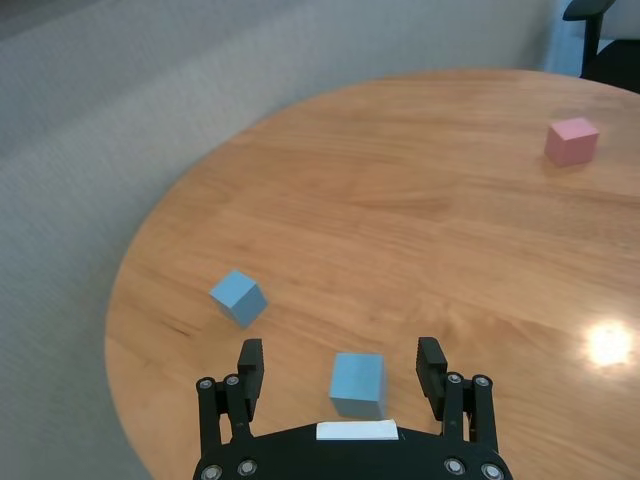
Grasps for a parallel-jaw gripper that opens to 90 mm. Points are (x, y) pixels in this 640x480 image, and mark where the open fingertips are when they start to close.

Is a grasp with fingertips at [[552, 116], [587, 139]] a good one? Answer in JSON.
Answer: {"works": false, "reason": "finger_hits_object"}

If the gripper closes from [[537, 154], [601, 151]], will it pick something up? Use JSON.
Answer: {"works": true}

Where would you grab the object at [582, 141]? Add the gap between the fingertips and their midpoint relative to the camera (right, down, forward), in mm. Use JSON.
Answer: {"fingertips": [[539, 156], [598, 144]], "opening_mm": 53, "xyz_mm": [242, -90, 372]}

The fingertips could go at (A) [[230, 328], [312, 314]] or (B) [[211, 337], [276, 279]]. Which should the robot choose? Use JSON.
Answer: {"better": "B", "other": "slips"}

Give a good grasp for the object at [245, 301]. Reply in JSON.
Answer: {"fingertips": [[204, 312], [281, 300]]}

